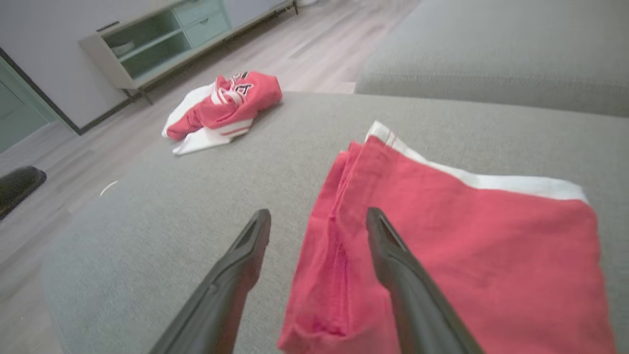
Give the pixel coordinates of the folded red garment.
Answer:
[467, 236]

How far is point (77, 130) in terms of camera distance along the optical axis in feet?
5.715

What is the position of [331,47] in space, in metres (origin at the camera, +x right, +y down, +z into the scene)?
(0.122, -1.049, 1.685)

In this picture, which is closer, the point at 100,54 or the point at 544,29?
the point at 544,29

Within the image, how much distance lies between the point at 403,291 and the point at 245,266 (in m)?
0.050

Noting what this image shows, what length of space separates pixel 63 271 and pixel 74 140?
2.124m

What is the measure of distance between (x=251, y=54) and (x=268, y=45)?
190mm

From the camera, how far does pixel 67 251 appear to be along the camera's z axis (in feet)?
1.038

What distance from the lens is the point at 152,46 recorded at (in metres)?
1.794

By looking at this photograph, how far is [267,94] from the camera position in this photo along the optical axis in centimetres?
38.9

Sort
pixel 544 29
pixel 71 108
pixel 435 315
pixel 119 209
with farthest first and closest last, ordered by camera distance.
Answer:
pixel 71 108, pixel 544 29, pixel 119 209, pixel 435 315

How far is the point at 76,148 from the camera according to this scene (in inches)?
63.82

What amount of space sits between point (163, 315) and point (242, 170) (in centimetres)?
17.0

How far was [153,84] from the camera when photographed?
208.0cm

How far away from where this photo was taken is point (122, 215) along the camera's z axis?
0.319 meters

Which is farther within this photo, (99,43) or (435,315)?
(99,43)

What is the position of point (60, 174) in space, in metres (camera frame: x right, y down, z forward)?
(-1.534, -0.137, 1.397)

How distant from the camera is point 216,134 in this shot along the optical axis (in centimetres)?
36.3
